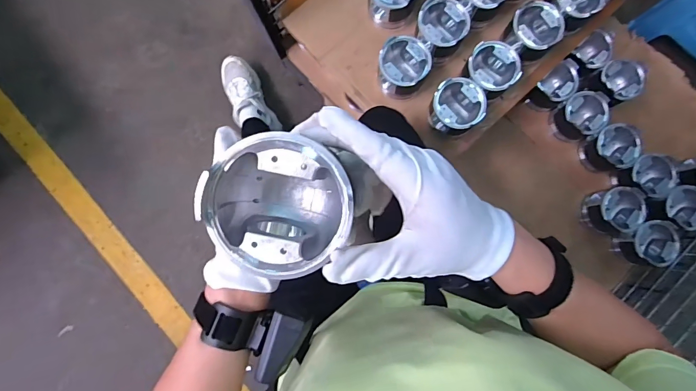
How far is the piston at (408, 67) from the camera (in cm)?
77.3
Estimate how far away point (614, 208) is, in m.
0.807
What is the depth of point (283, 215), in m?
0.250
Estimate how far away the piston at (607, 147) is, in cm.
88.5
